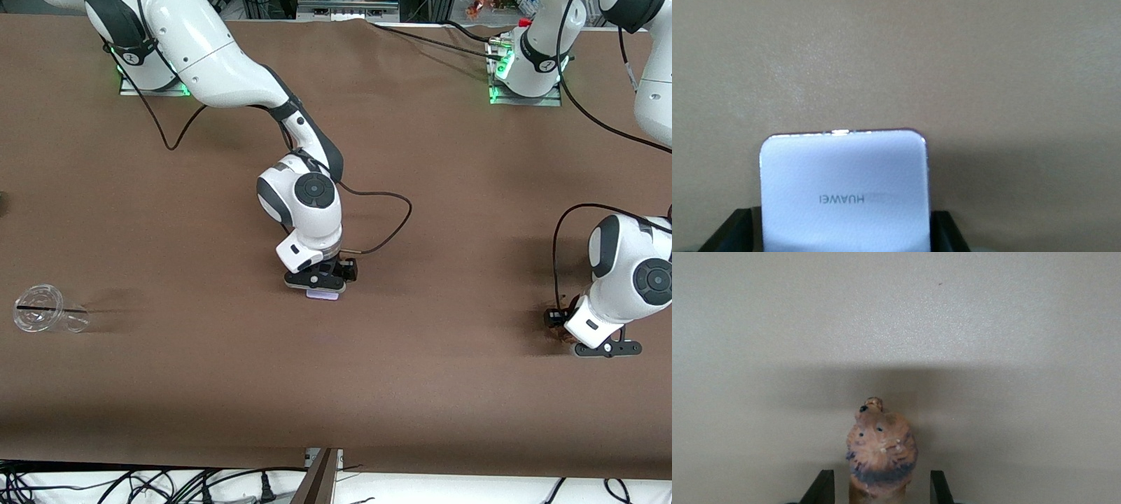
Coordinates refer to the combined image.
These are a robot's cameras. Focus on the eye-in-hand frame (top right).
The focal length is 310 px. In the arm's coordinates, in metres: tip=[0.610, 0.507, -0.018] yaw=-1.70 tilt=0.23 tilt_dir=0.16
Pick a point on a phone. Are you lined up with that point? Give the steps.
Phone: at (846, 213)
Going straight down, the gripper lands at: (845, 218)
Error right in the picture ~ 0.004 m
Error up in the picture ~ 0.009 m
Picture right, in the arm's axes = (cos(yaw), sin(yaw)) = (cos(-1.70), sin(-1.70)) = (-0.129, -0.992)
Picture up, in the arm's axes = (-sin(yaw), cos(yaw)) = (0.992, -0.129)
Move = error right * picture right + error up * picture up = 0.004 * (-0.129, -0.992) + 0.009 * (0.992, -0.129) = (0.008, -0.005) m
Goal = tip + move = (0.610, 0.507) + (0.008, -0.005) = (0.618, 0.502) m
Distance to move = sqrt(0.008**2 + (-0.005)**2) = 0.009 m
Lined up (within 0.02 m)? 0.009 < 0.02, so yes
